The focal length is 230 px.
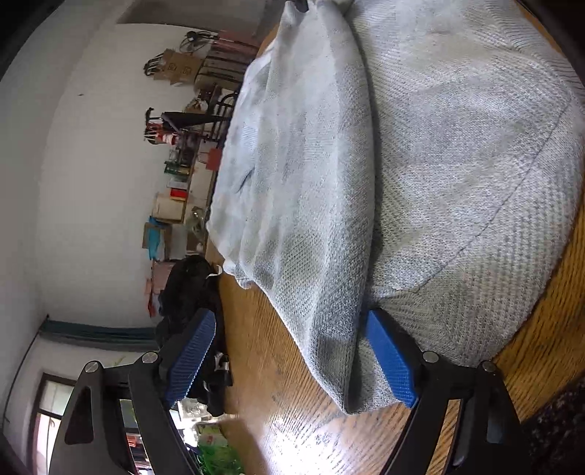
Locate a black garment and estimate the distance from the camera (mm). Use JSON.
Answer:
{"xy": [190, 288], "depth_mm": 424}

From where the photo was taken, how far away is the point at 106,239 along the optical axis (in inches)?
86.45

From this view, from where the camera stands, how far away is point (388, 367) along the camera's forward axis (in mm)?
77

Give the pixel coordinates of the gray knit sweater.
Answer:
(456,154)

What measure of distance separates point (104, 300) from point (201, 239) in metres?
1.983

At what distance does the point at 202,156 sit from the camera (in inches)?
80.64

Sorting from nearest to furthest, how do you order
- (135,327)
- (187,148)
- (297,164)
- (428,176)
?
(428,176) < (297,164) < (187,148) < (135,327)

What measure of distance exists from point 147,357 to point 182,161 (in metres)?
2.642

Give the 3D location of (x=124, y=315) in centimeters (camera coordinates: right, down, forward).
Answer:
(-249.9, 101.0, 259.4)

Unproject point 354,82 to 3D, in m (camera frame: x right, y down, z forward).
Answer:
(0.041, -0.105, 0.110)

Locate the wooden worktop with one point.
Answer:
[255,329]

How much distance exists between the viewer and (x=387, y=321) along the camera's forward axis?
0.092m

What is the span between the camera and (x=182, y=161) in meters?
2.198

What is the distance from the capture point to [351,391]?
0.346 ft

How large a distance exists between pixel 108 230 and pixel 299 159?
10.143ft

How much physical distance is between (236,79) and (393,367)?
9.922 ft

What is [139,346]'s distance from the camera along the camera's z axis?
2.646 meters

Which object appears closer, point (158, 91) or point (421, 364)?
point (421, 364)

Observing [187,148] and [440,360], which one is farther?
[187,148]

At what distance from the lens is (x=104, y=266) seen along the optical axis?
7.475 feet
